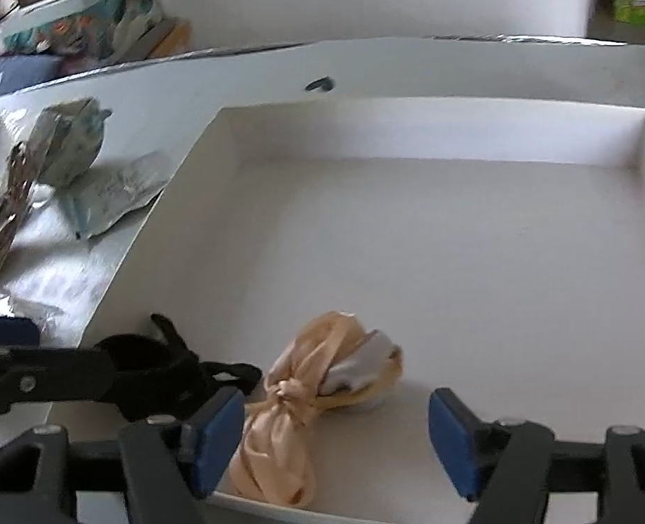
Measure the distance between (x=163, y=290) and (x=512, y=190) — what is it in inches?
9.32

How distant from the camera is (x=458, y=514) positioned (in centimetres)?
20.9

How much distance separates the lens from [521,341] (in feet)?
0.850

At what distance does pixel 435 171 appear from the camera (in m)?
0.359

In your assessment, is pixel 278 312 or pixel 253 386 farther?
pixel 278 312

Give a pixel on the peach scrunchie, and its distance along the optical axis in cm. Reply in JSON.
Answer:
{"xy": [321, 385], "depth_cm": 23.2}

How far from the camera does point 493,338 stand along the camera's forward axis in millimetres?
264

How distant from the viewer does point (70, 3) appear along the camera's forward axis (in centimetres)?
105.1

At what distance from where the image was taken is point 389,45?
20.09 inches

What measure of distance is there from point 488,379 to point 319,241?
0.142 m

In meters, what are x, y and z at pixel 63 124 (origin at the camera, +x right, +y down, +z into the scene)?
(-0.227, -0.120, 0.407)

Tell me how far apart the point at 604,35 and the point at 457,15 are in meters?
1.157

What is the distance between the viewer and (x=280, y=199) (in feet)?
1.215

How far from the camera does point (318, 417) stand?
255 millimetres

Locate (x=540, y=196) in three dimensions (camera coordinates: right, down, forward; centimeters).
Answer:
(14.4, -4.4, 32.4)

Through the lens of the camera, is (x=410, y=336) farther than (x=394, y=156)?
No

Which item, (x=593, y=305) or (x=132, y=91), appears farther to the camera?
(x=132, y=91)

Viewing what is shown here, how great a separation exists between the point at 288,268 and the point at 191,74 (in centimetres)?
34.2
